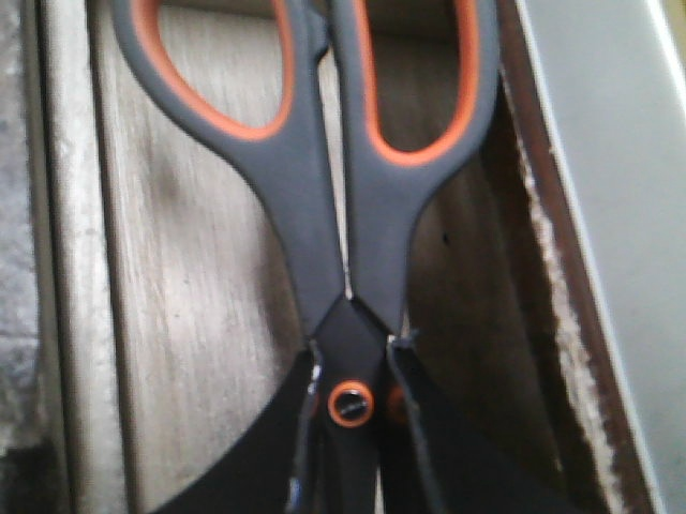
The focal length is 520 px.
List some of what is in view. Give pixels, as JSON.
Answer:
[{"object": "scissors", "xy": [344, 214]}]

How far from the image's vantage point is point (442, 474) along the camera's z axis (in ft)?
0.227

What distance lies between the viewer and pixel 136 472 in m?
0.138

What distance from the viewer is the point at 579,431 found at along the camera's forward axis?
104 mm

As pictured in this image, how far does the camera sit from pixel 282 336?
0.544ft

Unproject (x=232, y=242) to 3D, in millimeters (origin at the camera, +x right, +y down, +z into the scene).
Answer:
(-37, -1, 168)

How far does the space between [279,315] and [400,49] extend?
124mm

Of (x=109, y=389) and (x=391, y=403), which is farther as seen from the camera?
(x=109, y=389)

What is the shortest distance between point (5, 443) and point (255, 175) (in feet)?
0.192

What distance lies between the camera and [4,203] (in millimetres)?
84

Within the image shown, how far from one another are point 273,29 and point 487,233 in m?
0.114

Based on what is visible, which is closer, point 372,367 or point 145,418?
point 372,367

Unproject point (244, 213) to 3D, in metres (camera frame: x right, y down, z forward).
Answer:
(-0.034, -0.011, 0.173)

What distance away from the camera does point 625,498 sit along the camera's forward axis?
0.100 meters

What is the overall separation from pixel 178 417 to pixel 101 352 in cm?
4.1

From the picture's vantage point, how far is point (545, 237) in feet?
0.366

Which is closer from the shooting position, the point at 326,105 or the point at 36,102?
the point at 36,102

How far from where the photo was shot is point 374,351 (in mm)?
104
